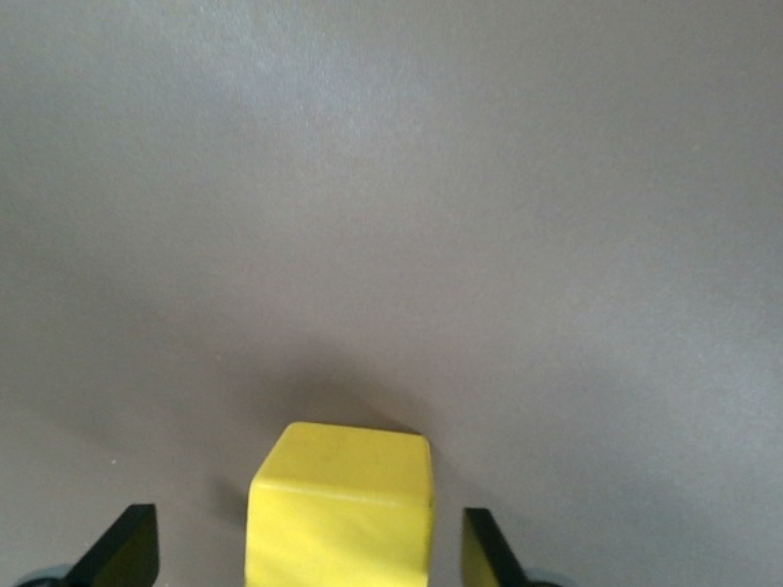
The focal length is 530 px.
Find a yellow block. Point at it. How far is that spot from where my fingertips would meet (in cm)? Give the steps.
Where the fingertips would meet: pixel (315, 522), depth ≈ 16.4 cm
Yellow block: pixel (341, 497), depth ≈ 13.6 cm
Ahead = object depth - fingertip depth = 13.6 - 16.4 = -2.8 cm
Right of the fingertips ≈ 0.9 cm
Down from the fingertips ≈ -1.7 cm
Total distance = √(ahead² + right² + down²) = √((-2.8)² + 0.9² + (-1.7)²) = 3.4 cm
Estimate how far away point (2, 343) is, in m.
0.19
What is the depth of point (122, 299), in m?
0.18
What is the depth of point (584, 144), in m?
0.16
